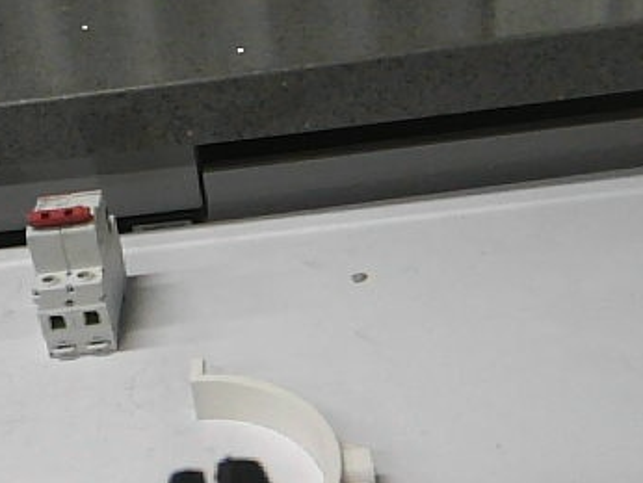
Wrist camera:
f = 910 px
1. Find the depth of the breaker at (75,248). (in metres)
0.456 metres.
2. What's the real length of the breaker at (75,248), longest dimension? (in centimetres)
8.3 centimetres.
